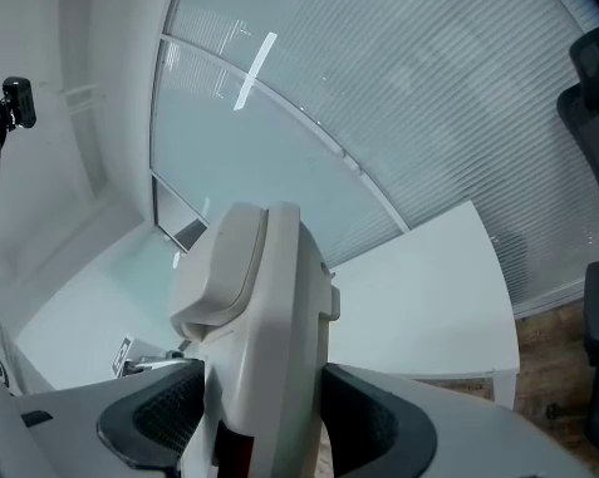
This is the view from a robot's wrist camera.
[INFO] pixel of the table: [425, 295]
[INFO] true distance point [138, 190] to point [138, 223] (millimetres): 504
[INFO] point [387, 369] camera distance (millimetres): 371
